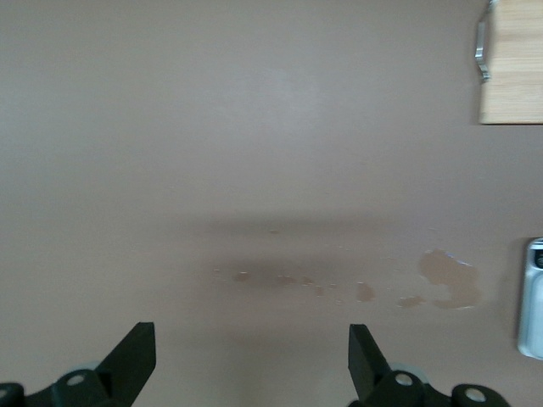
1. Please report the distance between the lens and point (184,206).
Approx. 53.8 cm.
2. distance camera point (175,250)
Approx. 55.2 cm.
3. What is the distance between the camera and point (30,325)?
Approx. 58.5 cm.
4. Along the viewing direction, how far away is point (332,36)?
Approx. 48.6 cm.
5. How far into the scene is point (314,187), counting from the camera?
Approx. 52.6 cm.
6. What depth does the camera see point (241,139) at?
Approx. 51.7 cm.
7. Now find how far point (175,250) is from point (459,105).
Approx. 50.6 cm.
